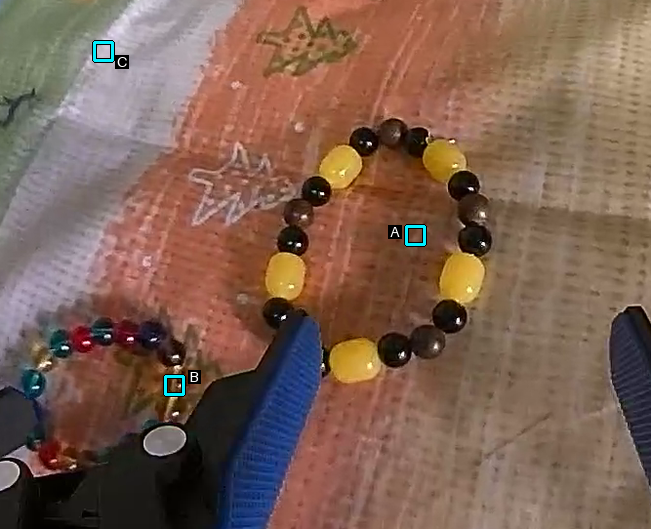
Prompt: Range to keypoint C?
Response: About 10.1 in.

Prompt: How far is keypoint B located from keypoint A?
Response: I get 3.5 in.

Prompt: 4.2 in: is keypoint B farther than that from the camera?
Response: Yep.

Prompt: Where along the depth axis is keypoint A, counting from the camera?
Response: 7.1 in or so.

